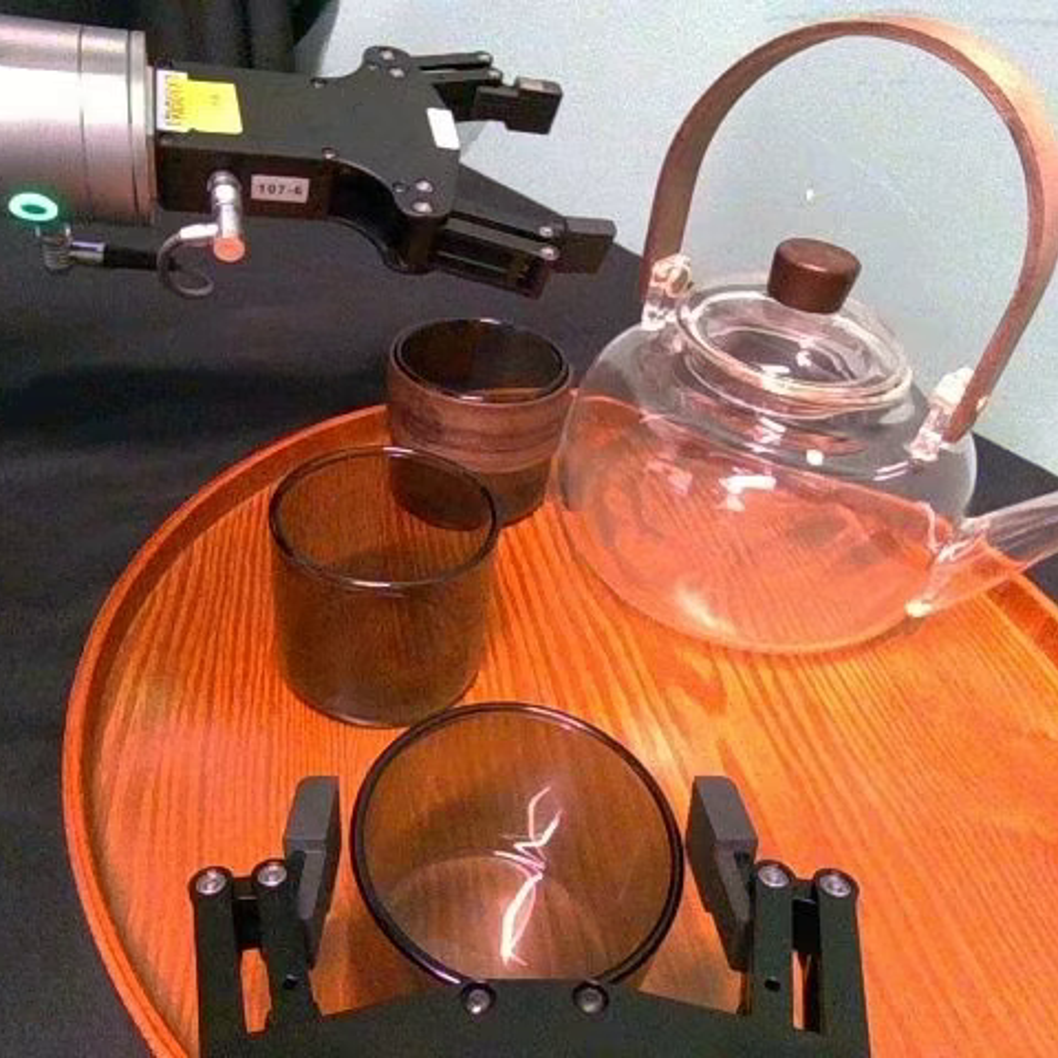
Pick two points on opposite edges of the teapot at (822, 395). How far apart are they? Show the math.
True size ≈ 19.0 cm
Opposite edges: (755, 51), (869, 637)
Size in pixels = √((869 - 755)² + (637 - 51)²) = 597 px
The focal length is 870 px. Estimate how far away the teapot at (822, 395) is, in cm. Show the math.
Depth = focal length × true size / size in pixels = 870 × 19.0 / 597 = 27.7 cm
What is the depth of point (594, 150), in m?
0.64
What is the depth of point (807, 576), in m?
0.28
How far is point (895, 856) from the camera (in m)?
0.24
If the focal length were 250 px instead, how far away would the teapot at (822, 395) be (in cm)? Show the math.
Depth = focal length × true size / size in pixels = 250 × 19.0 / 597 = 8.0 cm
